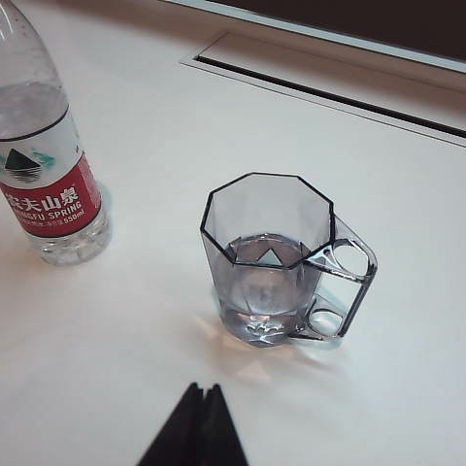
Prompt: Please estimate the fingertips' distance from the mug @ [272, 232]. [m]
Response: 0.220

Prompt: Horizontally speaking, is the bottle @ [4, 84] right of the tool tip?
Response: nope

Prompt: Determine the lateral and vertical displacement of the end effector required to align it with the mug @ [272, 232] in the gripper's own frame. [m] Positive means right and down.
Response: 0.022, 0.082

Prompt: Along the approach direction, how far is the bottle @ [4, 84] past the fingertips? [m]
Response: 0.191

